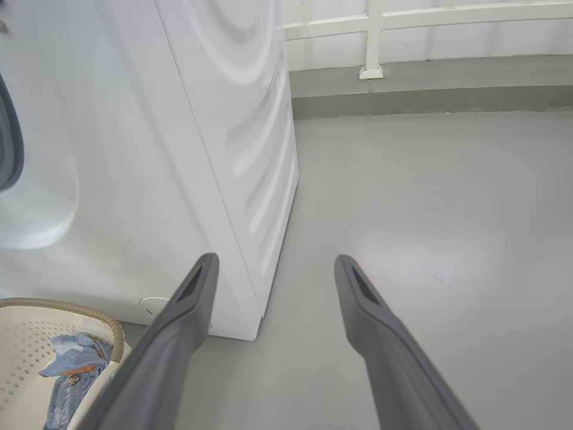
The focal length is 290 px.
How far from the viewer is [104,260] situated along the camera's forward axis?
1.070 feet

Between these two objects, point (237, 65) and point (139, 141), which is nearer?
point (139, 141)

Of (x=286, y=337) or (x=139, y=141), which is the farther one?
(x=286, y=337)

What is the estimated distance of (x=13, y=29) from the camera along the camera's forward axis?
169 millimetres

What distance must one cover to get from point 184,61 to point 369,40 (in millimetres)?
795

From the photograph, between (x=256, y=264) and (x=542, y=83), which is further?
(x=542, y=83)

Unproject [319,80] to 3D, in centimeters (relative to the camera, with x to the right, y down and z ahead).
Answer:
(10.9, -44.3, 95.7)

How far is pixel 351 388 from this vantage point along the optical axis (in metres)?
0.386

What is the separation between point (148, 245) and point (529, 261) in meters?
0.575

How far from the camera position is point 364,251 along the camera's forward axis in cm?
54.7

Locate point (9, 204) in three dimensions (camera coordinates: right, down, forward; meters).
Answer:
(-0.327, -0.012, 0.313)

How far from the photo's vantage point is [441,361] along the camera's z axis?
15.54 inches

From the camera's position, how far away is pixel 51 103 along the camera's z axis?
8.03 inches

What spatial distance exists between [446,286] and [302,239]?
25.6cm

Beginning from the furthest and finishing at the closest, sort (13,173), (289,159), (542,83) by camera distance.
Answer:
(542,83) > (289,159) > (13,173)

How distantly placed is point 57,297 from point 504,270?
2.389 ft

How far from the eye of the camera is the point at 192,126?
232 mm

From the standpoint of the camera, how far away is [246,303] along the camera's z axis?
38.0 centimetres

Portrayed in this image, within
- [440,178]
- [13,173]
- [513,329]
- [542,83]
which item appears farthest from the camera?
[542,83]

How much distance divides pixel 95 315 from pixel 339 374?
33.2cm

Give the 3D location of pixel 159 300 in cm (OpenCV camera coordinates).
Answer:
(-17.0, 11.5, 38.0)

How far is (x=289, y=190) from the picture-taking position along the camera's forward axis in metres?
0.603

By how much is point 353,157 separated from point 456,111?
35.9 centimetres
